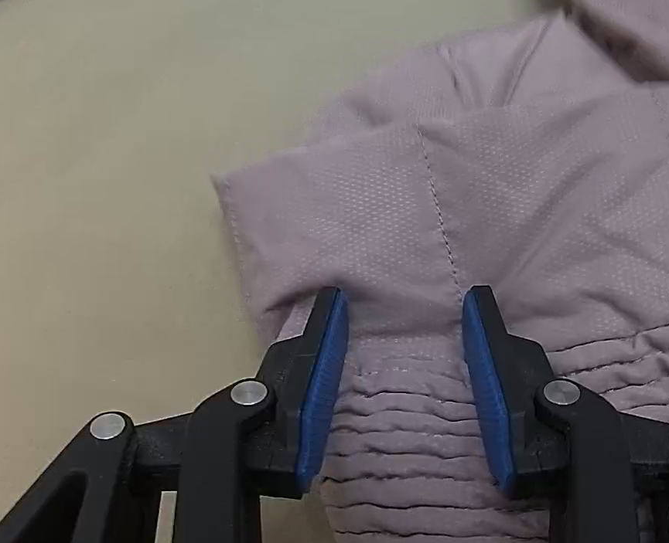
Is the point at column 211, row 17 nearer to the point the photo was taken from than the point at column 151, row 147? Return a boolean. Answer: false
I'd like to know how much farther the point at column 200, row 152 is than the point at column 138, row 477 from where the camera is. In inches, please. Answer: Approximately 6.3 in.
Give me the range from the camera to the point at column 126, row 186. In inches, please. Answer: It's 9.3 in away.
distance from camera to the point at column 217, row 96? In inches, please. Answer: It's roughly 10.0 in from the lens.
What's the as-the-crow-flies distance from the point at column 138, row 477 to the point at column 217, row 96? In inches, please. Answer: I'd say 8.9 in.
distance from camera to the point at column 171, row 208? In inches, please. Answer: About 8.8 in.
